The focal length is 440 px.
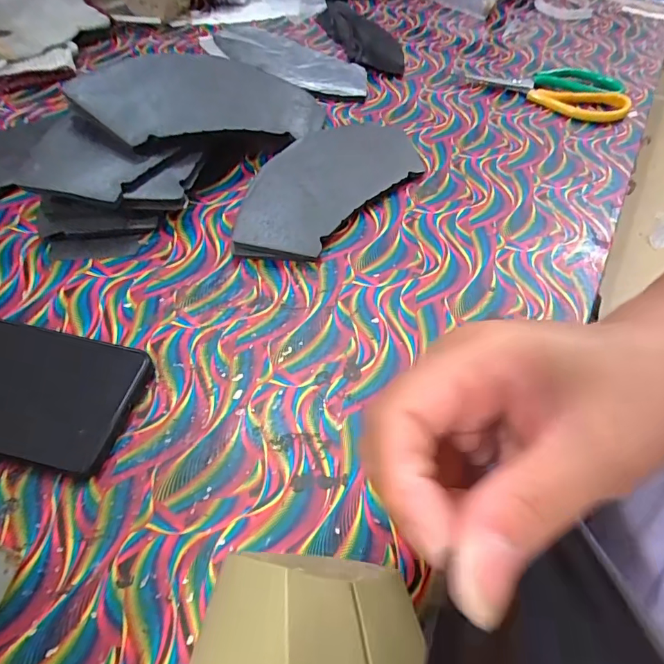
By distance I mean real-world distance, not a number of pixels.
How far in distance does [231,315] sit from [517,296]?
206 millimetres

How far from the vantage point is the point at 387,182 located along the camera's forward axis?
0.384 m

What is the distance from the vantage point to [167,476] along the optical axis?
0.237m

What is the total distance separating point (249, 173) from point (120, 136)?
10.8 cm

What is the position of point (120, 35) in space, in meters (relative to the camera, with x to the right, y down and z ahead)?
(-0.258, -0.361, 0.541)

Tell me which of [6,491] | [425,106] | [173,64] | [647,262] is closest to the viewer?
[6,491]

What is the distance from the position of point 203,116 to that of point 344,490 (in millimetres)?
311

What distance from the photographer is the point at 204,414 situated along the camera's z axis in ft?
0.852

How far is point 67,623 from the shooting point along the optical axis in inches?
7.78

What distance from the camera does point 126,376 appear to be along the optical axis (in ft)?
0.874

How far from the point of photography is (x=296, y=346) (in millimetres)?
291

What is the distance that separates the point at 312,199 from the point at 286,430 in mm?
193

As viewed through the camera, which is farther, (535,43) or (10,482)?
(535,43)

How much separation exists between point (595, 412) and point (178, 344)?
0.238m

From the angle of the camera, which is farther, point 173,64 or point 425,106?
point 425,106

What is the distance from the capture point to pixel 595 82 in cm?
53.2

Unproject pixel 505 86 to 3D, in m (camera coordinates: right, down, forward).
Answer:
(0.202, -0.285, 0.517)

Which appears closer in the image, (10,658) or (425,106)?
(10,658)

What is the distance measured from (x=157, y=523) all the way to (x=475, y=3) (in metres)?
0.759

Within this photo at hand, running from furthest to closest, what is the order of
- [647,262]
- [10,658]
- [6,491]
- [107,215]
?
1. [647,262]
2. [107,215]
3. [6,491]
4. [10,658]

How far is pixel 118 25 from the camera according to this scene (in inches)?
21.31

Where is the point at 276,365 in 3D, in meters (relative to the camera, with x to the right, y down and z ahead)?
(-0.035, 0.021, 0.282)

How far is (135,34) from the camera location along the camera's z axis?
0.542 m
